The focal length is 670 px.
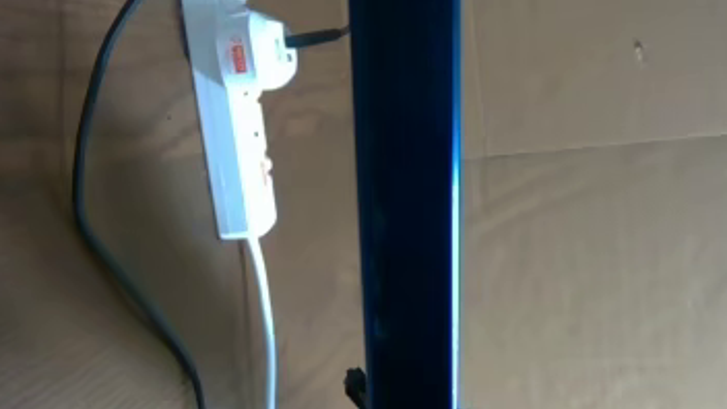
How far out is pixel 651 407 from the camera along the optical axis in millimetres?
866

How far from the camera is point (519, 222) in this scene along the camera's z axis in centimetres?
87.8

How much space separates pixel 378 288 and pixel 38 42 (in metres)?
0.308

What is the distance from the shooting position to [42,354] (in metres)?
0.308

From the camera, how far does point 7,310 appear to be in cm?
29.0

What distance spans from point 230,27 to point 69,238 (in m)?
0.178

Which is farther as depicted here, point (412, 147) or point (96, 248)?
point (96, 248)

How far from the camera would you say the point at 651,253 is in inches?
33.01

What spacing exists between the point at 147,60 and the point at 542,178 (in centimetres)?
57.8

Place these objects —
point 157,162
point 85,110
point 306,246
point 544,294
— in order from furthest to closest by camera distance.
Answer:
point 544,294, point 306,246, point 157,162, point 85,110

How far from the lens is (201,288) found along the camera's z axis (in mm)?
453

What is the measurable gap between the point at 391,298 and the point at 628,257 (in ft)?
2.807

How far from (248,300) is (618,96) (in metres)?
0.548

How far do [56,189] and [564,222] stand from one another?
2.214 ft

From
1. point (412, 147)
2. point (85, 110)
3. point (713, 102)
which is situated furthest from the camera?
point (713, 102)

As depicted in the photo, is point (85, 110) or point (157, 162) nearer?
point (85, 110)

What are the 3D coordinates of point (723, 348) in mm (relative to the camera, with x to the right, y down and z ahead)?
(471, 188, 830)

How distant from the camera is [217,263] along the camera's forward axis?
1.571ft

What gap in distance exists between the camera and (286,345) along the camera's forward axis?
0.596m

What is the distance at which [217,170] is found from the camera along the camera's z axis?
47.2cm

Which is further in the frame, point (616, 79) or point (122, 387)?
point (616, 79)

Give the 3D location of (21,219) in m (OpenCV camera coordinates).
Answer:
(-0.146, 0.007, 0.303)

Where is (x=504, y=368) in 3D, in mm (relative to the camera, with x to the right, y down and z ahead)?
(196, 227, 910)
